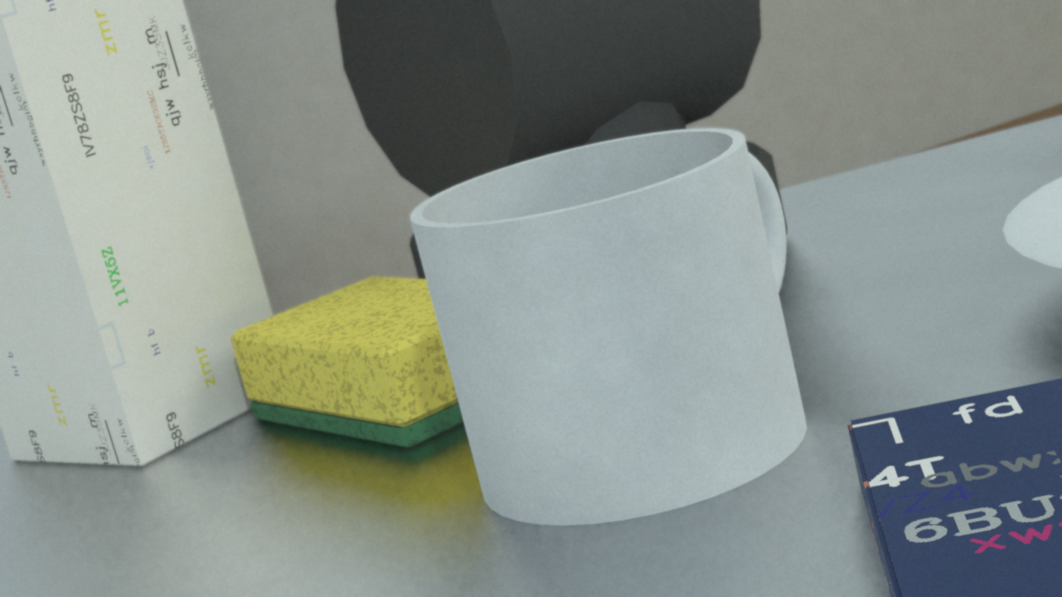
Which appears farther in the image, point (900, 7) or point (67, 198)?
point (900, 7)

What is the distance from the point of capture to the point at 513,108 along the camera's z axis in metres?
0.57

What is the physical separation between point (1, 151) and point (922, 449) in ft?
1.03

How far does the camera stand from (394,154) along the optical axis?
63.7cm

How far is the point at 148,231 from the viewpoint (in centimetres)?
56.4

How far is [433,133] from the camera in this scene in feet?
2.01

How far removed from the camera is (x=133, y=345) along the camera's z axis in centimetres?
55.8

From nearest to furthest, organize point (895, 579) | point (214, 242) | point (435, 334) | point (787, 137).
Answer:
1. point (895, 579)
2. point (435, 334)
3. point (214, 242)
4. point (787, 137)

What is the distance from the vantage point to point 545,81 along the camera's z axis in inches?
22.57

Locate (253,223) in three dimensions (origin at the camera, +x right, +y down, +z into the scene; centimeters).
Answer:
(-52.2, -14.1, 330.1)

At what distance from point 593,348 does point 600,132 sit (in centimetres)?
21.0

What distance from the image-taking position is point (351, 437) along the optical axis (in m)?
0.54

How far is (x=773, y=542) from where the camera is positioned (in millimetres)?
382

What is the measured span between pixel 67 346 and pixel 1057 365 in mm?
305

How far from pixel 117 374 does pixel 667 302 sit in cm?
22.1

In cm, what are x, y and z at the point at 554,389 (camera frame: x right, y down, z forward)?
(0.5, 2.1, 41.1)

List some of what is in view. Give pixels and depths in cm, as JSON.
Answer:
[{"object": "sponge", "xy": [353, 364], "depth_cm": 51.8}]

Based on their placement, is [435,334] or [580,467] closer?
[580,467]
